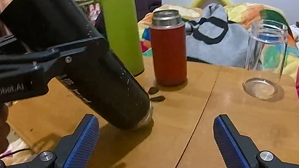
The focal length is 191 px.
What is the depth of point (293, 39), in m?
0.680
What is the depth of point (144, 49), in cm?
74.8
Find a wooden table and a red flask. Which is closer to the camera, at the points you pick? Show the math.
Wooden table: pixel (190, 127), depth ≈ 24.6 cm
Red flask: pixel (169, 50), depth ≈ 31.1 cm
Compare the depths: 24.6 < 31.1
Closer: wooden table
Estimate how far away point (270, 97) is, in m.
0.277
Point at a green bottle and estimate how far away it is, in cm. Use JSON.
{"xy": [123, 31], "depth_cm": 35.0}
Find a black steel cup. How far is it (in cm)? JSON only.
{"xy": [117, 94], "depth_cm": 19.3}
